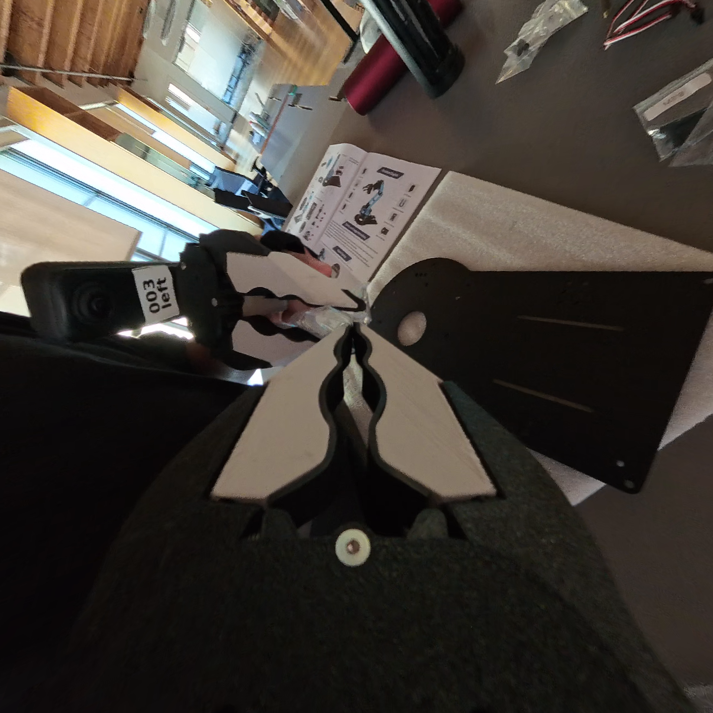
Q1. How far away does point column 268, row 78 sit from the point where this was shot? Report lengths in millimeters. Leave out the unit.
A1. 4994

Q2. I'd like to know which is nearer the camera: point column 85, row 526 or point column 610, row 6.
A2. point column 85, row 526

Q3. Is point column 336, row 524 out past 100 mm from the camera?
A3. yes

